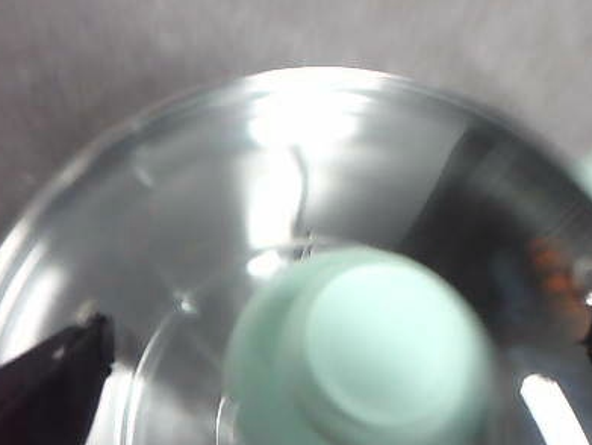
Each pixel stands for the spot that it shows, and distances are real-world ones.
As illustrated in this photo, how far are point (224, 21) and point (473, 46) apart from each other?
133mm

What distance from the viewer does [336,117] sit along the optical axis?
188mm

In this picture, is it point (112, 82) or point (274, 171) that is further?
point (112, 82)

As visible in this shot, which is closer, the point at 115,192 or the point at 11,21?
the point at 115,192

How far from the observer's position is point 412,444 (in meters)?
0.110

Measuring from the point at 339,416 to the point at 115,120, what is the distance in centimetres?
25.2

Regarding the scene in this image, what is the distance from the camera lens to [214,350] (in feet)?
0.568

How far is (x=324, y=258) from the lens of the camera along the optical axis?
12.6 centimetres

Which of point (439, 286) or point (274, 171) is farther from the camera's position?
point (274, 171)

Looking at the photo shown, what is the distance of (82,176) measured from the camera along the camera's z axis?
162 millimetres

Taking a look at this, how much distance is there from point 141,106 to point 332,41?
0.103 m

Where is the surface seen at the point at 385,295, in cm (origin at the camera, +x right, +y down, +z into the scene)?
(1.5, 1.2, 11.3)

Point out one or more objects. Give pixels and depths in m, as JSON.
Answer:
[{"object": "knob", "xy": [359, 386], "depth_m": 0.108}]

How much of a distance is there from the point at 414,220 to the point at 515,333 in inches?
1.66

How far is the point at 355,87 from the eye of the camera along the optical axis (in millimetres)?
186

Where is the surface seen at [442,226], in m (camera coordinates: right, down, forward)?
(0.041, 0.001, 0.191)

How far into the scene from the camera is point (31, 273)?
0.156 meters

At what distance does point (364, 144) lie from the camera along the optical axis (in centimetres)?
19.1
